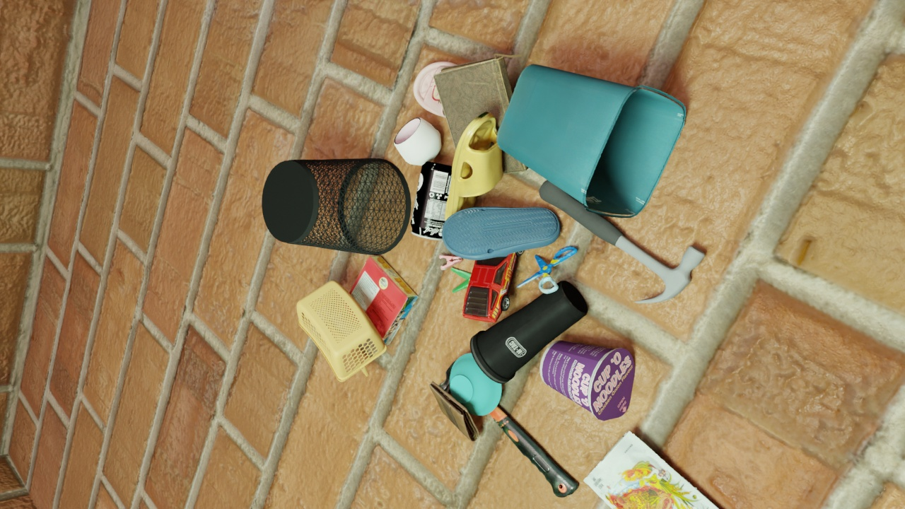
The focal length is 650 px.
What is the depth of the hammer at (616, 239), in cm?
110.0
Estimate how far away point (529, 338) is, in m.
1.111
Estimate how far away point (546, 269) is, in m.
1.139
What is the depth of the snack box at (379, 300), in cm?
142.7
